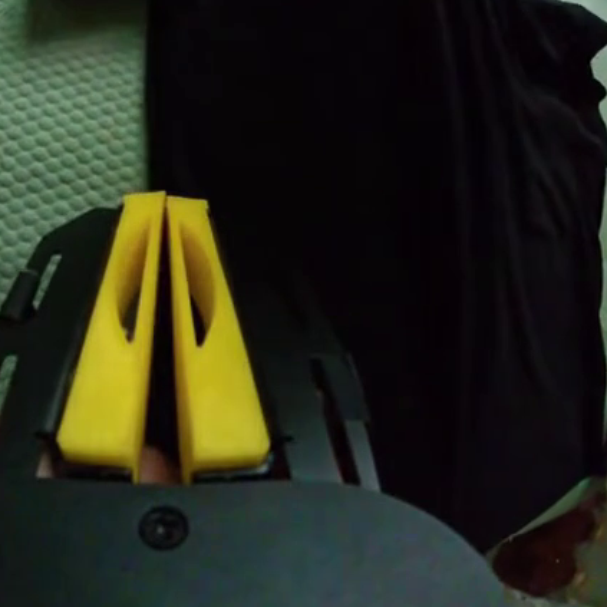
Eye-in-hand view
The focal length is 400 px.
viewer distance to the spot at pixel (32, 99) (m) ... 0.178
the spot at pixel (174, 155) distance from the spot at pixel (85, 134) (m) ... 0.057
the spot at pixel (85, 134) z distance from camera (m) ... 0.198
the spot at pixel (23, 65) camera range (m) ... 0.173
est. distance the spot at pixel (109, 62) to the spot at pixel (32, 99) (m) ... 0.056
the spot at pixel (149, 147) depth estimate (m) ... 0.218
